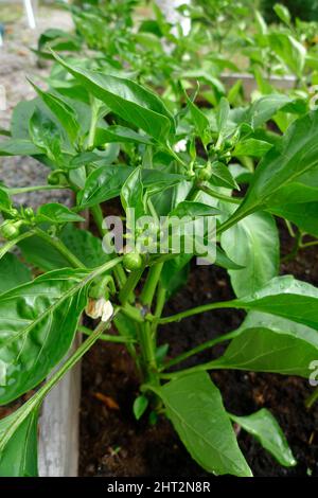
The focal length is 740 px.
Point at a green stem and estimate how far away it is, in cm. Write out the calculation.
Pixel: (103, 232)
Edges: (93, 206), (122, 286)
Apparent size = sqrt((122 - 93)^2 + (286 - 206)^2) = 85 px
True size: about 8.0 cm
Depth = focal length * true size / apparent size = 740 * 8.0 / 85 = 69.6 cm
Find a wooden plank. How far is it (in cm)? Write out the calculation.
Pixel: (60, 426)
Edges: (54, 476), (78, 335)
Apparent size = sqrt((78 - 54)^2 + (476 - 335)^2) = 143 px
True size: about 15.1 cm
Depth = focal length * true size / apparent size = 740 * 15.1 / 143 = 78.1 cm
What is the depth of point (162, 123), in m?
0.576
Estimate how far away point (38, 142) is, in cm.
65.6
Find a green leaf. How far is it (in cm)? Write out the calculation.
Pixel: (127, 101)
Edges: (55, 55), (173, 129)
Apparent size = sqrt((173 - 55)^2 + (129 - 55)^2) = 139 px
True size: about 10.8 cm
Depth = focal length * true size / apparent size = 740 * 10.8 / 139 = 57.5 cm
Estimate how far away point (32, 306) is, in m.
0.551
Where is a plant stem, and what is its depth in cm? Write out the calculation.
Pixel: (72, 359)
Edges: (39, 396), (107, 322)
Apparent size = sqrt((107 - 39)^2 + (396 - 322)^2) = 100 px
True size: about 8.4 cm
Depth = focal length * true size / apparent size = 740 * 8.4 / 100 = 62.2 cm
